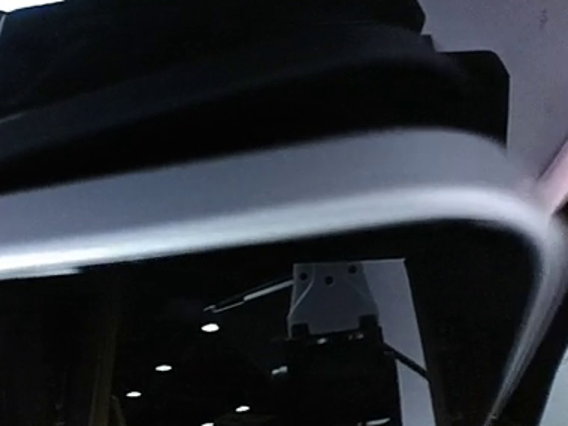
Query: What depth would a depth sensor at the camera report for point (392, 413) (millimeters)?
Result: 83
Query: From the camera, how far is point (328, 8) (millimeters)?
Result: 48
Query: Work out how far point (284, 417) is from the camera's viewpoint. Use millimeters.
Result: 85
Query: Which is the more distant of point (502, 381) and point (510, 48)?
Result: point (502, 381)
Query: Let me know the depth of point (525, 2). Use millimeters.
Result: 45
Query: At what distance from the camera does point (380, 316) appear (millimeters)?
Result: 73
